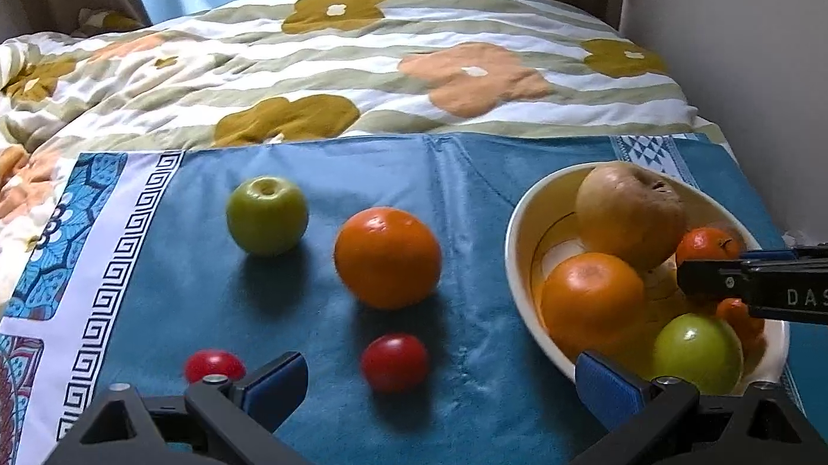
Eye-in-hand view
[request] Please work out how wide the large orange at x=387, y=258 is.
[reply] about 58 millimeters
[request] Which is closest to the camera between the green apple at x=269, y=215 and the flowered quilt at x=256, y=70?
[reply] the green apple
[request] how far the flowered quilt at x=256, y=70 from the green apple at x=269, y=215
[reply] about 733 millimeters
